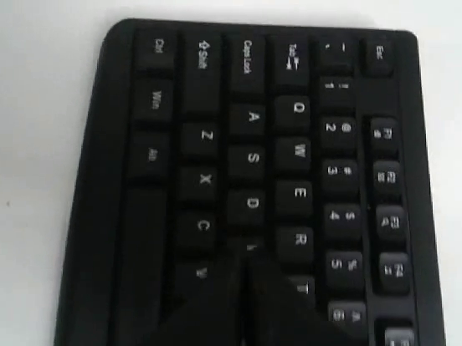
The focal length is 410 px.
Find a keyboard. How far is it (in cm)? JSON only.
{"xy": [237, 138], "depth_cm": 16.9}
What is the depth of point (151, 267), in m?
0.155
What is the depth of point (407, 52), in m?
0.185
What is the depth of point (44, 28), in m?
0.192
